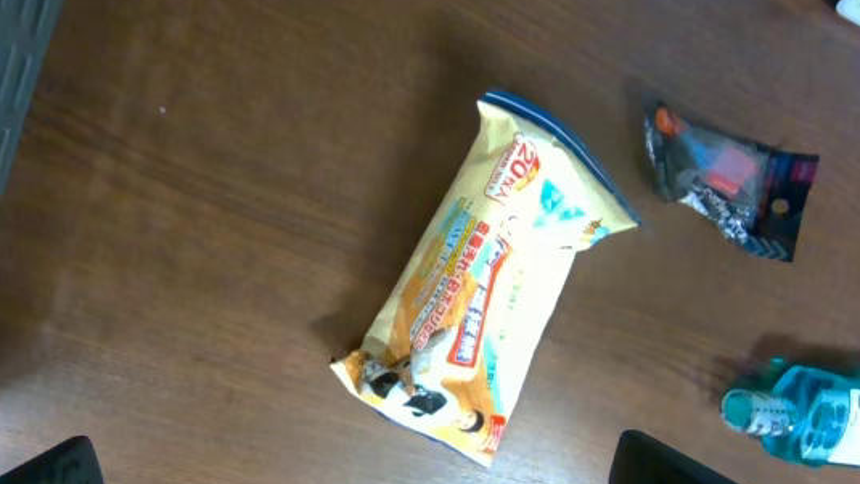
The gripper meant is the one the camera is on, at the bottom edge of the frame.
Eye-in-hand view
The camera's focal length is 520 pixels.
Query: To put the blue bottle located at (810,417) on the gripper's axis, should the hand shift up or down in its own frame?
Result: Go down.
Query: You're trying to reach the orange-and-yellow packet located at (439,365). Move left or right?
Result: Going by the photo, right.
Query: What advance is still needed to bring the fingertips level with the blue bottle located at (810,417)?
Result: Something like 21.7cm.
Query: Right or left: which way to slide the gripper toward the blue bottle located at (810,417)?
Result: Going by the photo, right.
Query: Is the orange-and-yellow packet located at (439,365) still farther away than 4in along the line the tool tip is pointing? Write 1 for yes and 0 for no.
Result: 1
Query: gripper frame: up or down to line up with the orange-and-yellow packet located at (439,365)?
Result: Move the gripper down.
